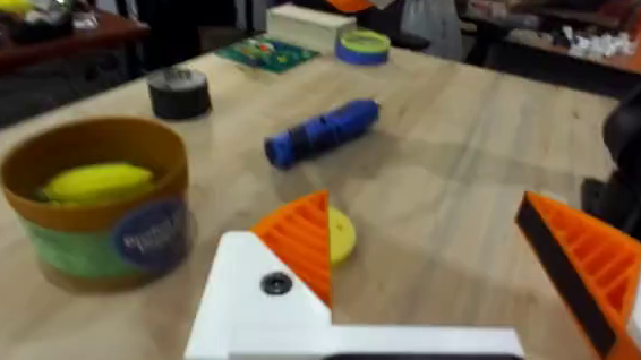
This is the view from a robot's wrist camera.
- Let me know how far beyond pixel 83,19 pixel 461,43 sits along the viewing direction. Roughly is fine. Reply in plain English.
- I'd say 13 in.
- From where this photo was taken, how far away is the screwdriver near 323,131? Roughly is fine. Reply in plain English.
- Looks like 21 in.
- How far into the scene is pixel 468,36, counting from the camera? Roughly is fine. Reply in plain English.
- Estimated at 66 in.
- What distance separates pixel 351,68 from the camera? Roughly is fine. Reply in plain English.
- Roughly 34 in.
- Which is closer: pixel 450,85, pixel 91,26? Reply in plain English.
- Pixel 450,85.
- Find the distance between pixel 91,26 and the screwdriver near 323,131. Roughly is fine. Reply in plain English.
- The distance is about 43 in.
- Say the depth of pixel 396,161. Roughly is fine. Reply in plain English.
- It's about 22 in away.
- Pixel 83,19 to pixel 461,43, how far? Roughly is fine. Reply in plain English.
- Approximately 53 in.
